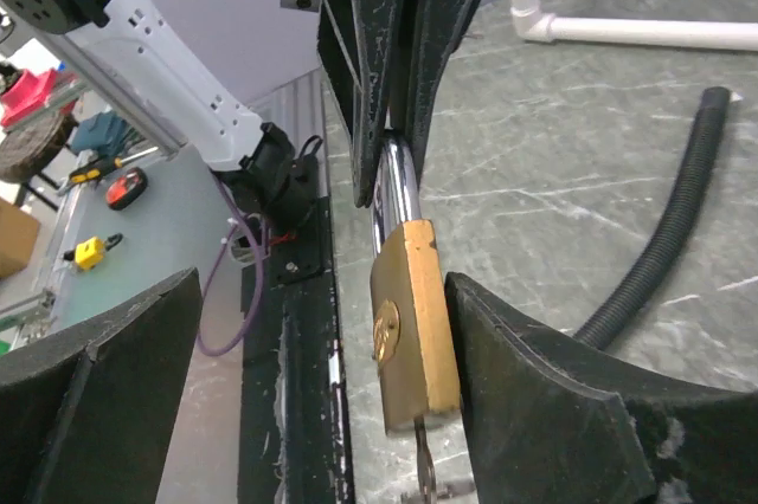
Lateral offset, tool tip to the brass padlock at (412, 335)?
A) right: 0.024 meters
B) left: 0.024 meters
Answer: A)
